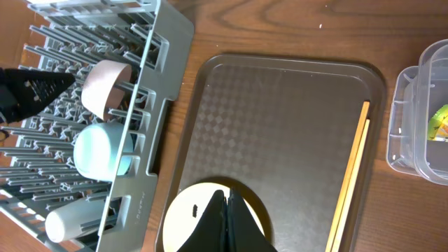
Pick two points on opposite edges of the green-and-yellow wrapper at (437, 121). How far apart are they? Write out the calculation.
Physical span ≈ 3.4 cm
Opposite edges: (437, 110), (437, 140)
Span in pixels = 140 - 110 = 30 px
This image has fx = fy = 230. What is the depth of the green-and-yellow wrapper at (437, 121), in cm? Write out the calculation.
Depth = focal length * physical span / span in pixels = 230 * 3.4 / 30 = 26.1 cm
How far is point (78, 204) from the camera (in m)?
0.44
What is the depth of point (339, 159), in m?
0.32
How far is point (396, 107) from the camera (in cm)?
29.6
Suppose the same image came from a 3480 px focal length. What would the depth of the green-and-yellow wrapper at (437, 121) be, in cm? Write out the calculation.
Depth = focal length * physical span / span in pixels = 3480 * 3.4 / 30 = 394.4 cm
